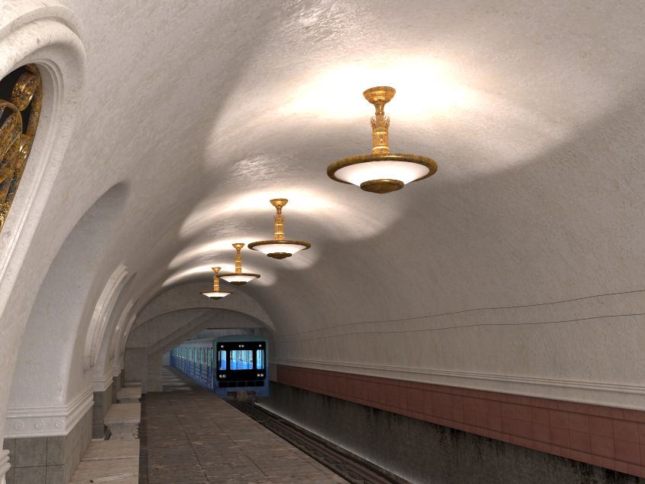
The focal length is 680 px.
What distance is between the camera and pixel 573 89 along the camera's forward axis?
5566 millimetres

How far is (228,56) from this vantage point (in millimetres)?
4136

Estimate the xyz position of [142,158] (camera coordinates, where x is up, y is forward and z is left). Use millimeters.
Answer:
(561, 4579, 1213)

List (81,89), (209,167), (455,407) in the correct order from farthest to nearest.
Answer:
(455,407) > (209,167) > (81,89)

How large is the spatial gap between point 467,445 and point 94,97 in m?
9.51

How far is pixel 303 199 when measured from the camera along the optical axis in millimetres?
10818

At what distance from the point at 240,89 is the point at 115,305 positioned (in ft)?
24.1

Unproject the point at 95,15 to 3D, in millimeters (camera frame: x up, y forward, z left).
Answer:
(726, 2188, 730)

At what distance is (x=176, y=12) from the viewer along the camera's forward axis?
2906mm

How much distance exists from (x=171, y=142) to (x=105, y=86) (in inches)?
87.8

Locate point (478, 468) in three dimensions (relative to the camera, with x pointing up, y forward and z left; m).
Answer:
(-3.50, 10.44, -2.41)

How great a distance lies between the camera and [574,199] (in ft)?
22.5

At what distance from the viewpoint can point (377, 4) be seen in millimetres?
4514

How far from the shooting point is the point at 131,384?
76.5 ft

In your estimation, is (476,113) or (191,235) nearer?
(476,113)

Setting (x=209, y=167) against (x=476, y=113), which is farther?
(x=209, y=167)

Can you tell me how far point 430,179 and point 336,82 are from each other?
2852 millimetres

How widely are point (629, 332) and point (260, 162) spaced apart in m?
4.52

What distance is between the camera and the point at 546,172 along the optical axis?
6865mm

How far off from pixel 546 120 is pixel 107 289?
467 centimetres

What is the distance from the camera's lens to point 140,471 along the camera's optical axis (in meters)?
9.36

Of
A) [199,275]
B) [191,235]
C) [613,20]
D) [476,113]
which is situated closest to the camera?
[613,20]

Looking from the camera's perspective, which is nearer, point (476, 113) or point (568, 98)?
point (568, 98)
